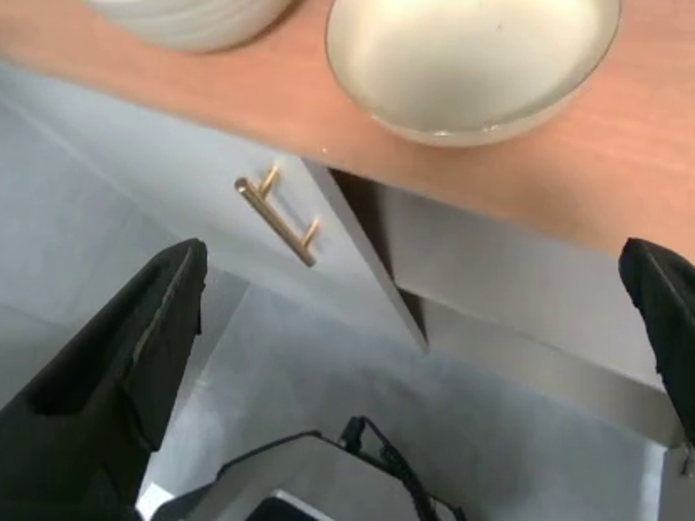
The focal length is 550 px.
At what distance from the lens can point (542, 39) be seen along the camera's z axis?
28.6 cm

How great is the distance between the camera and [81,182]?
69.5cm

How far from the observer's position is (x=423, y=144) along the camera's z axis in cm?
28.3

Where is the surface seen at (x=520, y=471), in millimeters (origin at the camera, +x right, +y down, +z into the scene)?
(288, 351, 883)

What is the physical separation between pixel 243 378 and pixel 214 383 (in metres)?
0.066

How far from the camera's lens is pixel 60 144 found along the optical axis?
2.125 ft

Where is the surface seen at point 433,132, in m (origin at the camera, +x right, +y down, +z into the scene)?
(0.040, -0.058, 0.249)

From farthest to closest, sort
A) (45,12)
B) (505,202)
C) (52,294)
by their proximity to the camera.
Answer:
(52,294)
(45,12)
(505,202)

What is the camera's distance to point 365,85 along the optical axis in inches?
11.98

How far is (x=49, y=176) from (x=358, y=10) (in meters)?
0.498

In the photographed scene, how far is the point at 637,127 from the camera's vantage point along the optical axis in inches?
10.15

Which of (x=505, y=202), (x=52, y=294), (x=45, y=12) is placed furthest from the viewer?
(x=52, y=294)

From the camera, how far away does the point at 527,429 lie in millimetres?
898

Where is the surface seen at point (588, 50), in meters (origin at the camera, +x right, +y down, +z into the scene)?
(0.119, -0.103, 0.264)

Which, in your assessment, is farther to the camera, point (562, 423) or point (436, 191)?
point (562, 423)

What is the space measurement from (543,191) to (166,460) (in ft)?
3.582

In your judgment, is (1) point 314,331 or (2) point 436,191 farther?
(1) point 314,331

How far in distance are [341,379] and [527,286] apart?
52.7 cm

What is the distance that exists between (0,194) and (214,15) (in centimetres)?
46.7

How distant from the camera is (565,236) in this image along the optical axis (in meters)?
0.243

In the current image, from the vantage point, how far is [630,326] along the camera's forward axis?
0.553 m

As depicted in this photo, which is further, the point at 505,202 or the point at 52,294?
the point at 52,294

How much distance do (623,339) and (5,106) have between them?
689 mm
